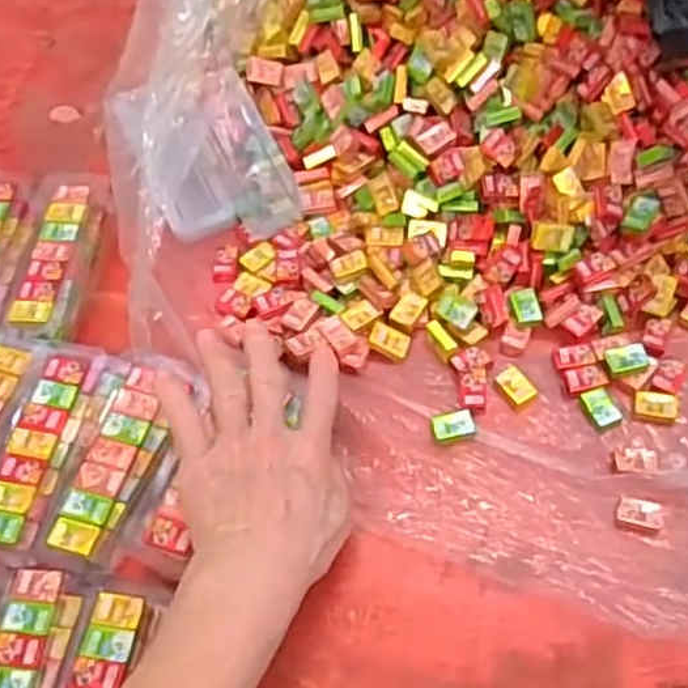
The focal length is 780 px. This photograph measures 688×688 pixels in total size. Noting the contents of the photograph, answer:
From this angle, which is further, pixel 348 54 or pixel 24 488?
pixel 348 54

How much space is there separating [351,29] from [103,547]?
0.406 meters

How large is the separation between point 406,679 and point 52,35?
629 millimetres

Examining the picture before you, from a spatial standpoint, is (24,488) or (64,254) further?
(64,254)

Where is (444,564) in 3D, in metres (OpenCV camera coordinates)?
(0.058, 0.128, 0.433)

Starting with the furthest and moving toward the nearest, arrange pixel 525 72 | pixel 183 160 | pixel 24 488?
pixel 525 72 > pixel 183 160 > pixel 24 488

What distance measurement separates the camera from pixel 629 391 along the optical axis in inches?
18.86

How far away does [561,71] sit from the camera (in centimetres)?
56.3

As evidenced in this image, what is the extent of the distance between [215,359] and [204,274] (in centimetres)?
14.8

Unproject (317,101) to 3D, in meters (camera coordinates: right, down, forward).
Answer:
(-0.018, -0.174, 0.608)

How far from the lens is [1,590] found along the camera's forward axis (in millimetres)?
416

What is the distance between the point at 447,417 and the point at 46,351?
0.254m

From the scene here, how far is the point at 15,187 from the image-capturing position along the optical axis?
0.588 m

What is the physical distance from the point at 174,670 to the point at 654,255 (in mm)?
392

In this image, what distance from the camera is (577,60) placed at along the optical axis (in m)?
0.561

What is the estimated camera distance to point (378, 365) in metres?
0.515

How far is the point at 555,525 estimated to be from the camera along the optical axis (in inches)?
17.31

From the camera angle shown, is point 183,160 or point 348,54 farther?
point 348,54

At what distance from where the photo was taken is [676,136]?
20.98 inches

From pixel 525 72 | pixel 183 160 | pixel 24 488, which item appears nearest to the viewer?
pixel 24 488

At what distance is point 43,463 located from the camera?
0.459 m

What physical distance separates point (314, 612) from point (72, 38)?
56.1cm

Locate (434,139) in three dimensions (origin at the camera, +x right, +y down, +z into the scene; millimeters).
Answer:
(65, -138, 564)
